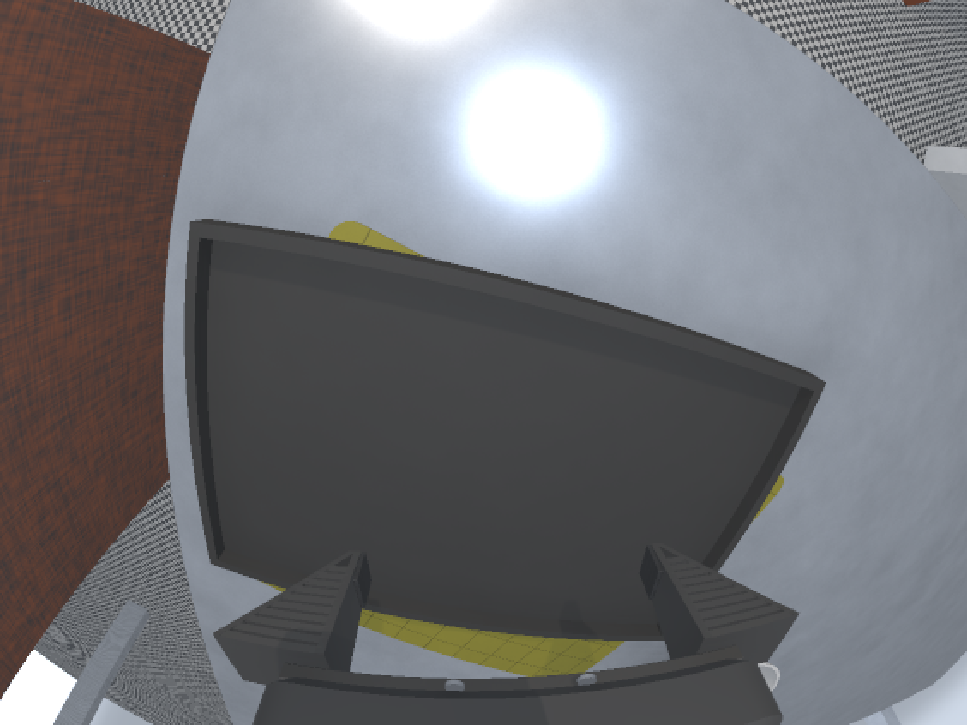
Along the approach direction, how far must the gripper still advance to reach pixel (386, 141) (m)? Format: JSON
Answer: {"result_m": 0.063}
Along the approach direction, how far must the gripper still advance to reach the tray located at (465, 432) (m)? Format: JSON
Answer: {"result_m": 0.063}
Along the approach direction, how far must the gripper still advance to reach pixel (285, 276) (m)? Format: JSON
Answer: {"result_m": 0.061}
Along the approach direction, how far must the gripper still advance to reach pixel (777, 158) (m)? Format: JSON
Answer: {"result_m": 0.061}
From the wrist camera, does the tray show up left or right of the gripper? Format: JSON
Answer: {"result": "left"}
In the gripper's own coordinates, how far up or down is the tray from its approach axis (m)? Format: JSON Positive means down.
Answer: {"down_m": -0.022}
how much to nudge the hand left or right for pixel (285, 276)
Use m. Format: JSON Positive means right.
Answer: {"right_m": -0.091}
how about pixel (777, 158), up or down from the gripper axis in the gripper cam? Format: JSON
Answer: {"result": "up"}
